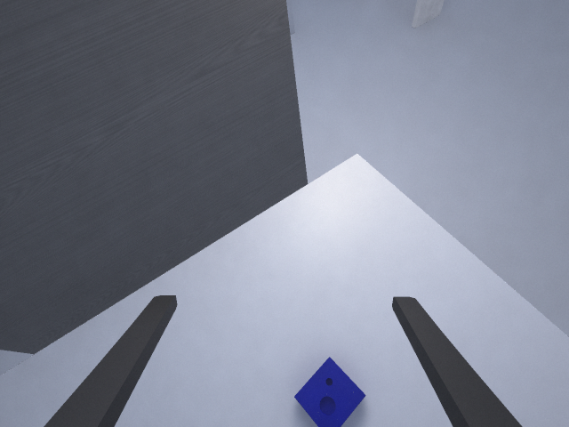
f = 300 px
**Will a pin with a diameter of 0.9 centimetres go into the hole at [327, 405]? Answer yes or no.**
Yes.

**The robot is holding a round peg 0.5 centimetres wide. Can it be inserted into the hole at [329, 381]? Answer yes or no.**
Yes.

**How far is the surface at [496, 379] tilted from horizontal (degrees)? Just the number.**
0

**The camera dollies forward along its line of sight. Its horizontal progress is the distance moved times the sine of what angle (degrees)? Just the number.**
32

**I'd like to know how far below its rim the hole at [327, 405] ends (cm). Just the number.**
0.6

